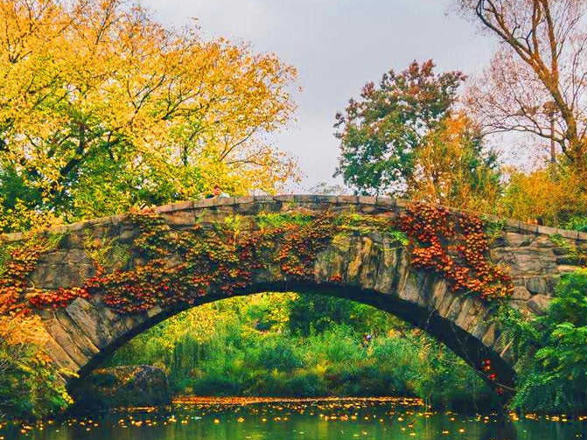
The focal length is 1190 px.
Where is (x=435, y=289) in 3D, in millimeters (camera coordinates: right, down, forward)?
(2310, 1130, 19403)

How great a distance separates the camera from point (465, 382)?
20.9m

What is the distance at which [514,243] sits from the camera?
64.5 feet

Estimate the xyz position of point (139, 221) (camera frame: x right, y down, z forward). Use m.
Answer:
(-2.46, 0.03, 18.90)

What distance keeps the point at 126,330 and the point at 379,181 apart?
117ft

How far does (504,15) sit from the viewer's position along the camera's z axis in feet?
109

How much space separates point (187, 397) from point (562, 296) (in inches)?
369

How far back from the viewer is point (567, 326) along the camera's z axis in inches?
715

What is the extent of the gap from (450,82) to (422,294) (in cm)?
3678

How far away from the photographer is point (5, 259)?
18.3 metres

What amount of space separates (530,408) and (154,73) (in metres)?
11.6

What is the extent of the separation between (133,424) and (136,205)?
28.6ft

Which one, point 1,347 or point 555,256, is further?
point 555,256

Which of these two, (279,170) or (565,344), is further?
(279,170)

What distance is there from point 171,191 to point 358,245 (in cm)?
765

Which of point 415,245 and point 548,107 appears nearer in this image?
point 415,245

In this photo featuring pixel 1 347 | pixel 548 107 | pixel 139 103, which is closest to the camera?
pixel 1 347

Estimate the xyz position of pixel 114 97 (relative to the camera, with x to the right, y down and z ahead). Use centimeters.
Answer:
(-381, -260, 2513)

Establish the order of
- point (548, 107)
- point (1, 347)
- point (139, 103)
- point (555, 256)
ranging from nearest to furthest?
point (1, 347) < point (555, 256) < point (139, 103) < point (548, 107)

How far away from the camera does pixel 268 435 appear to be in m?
15.1

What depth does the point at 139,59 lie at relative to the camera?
85.8 ft

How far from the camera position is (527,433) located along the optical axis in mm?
15010

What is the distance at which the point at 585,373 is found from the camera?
18.2m
